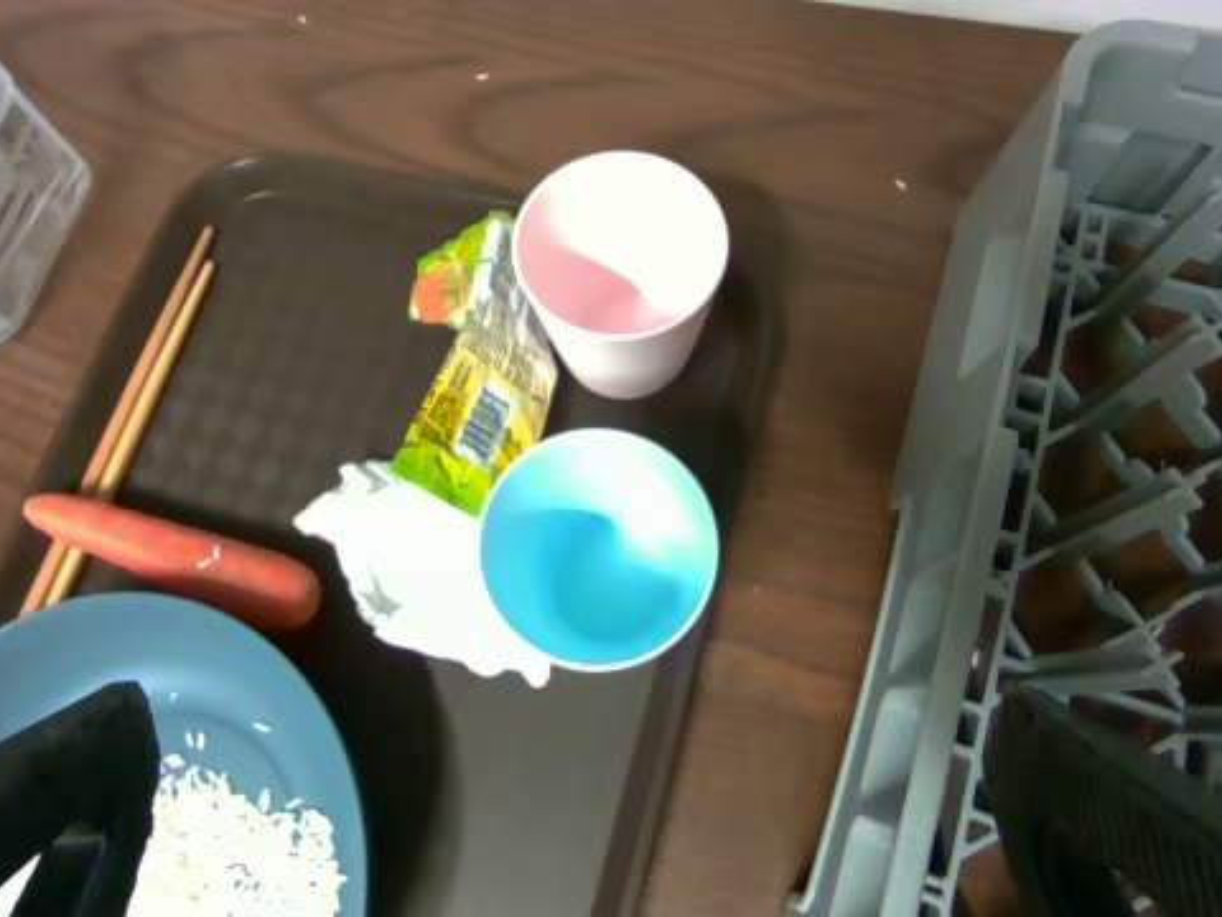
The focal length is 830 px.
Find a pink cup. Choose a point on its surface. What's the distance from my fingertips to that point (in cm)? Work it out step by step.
Where the fingertips would meet: pixel (580, 757), depth ≈ 9.5 cm
Pink cup: pixel (622, 220), depth ≈ 31.8 cm
Forward = object depth − fingertip depth = 31.8 − 9.5 = 22.3 cm
Right of the fingertips ≈ 1.6 cm
Down from the fingertips ≈ -12.5 cm
Distance = √(forward² + right² + down²) = √(22.3² + 1.6² + (-12.5)²) = 25.6 cm
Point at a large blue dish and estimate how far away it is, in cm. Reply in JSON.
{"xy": [141, 638], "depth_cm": 31.6}
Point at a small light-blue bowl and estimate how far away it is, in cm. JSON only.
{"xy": [599, 518], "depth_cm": 31.7}
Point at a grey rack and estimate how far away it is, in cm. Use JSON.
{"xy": [1164, 352], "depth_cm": 26.9}
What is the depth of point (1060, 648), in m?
0.310
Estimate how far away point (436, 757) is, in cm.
32.3
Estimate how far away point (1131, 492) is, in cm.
26.7
